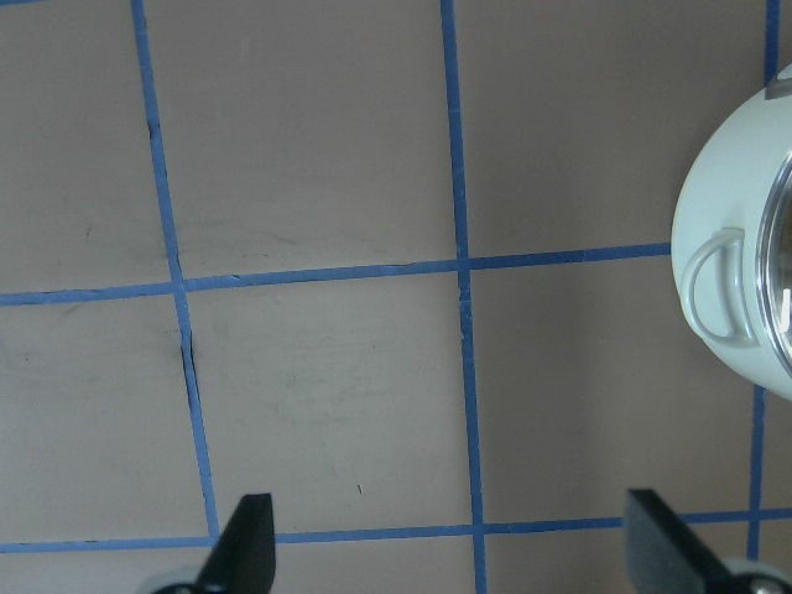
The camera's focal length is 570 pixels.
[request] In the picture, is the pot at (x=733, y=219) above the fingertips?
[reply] Yes.
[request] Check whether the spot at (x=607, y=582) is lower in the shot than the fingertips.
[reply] Yes.
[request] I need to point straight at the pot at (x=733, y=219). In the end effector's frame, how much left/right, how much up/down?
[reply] 19.0 centimetres right, 8.5 centimetres up.
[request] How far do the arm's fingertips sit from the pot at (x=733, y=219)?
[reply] About 28.6 centimetres.
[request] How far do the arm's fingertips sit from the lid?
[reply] About 27.1 centimetres.
